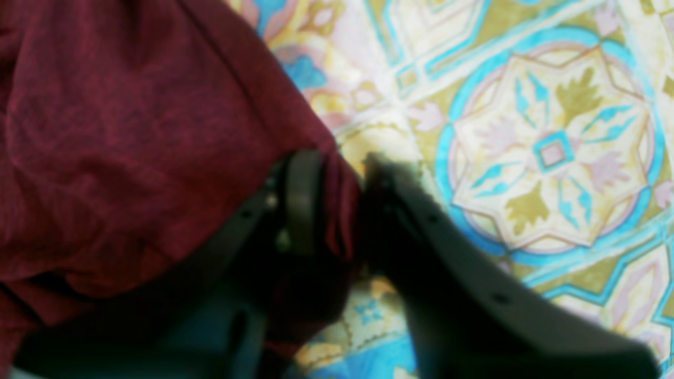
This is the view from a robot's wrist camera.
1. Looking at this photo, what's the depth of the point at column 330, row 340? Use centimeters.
12.5 centimeters.
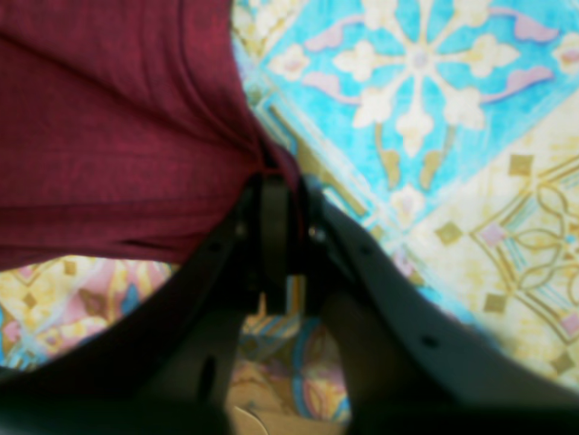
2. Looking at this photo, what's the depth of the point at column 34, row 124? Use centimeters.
13.9 centimeters.
